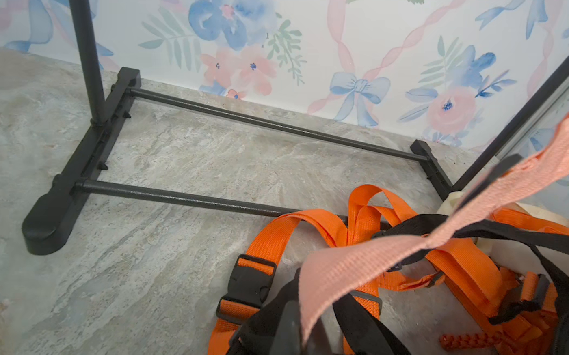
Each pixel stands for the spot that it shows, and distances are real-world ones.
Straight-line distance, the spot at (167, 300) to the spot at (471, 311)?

About 13.7 inches

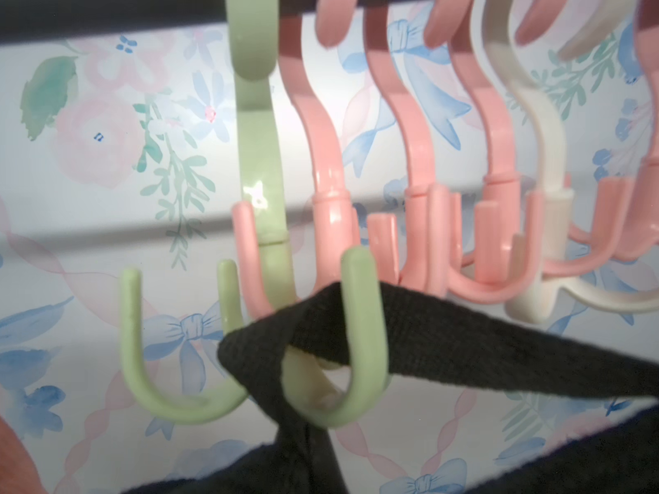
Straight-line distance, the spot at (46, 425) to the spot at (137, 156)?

About 12.5 inches

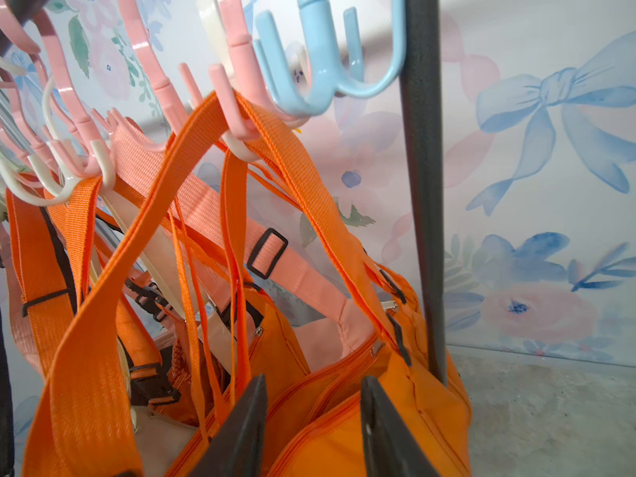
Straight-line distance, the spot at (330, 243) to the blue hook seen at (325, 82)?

About 2.6 inches

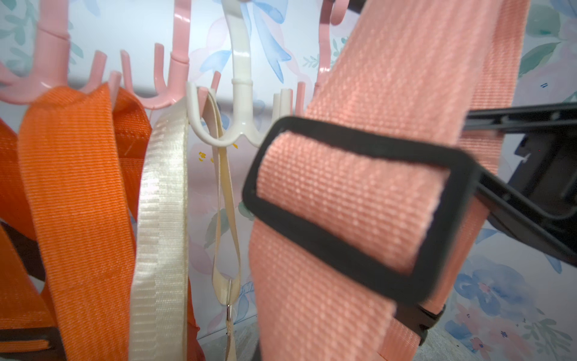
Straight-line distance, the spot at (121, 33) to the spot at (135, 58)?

About 1.1 inches

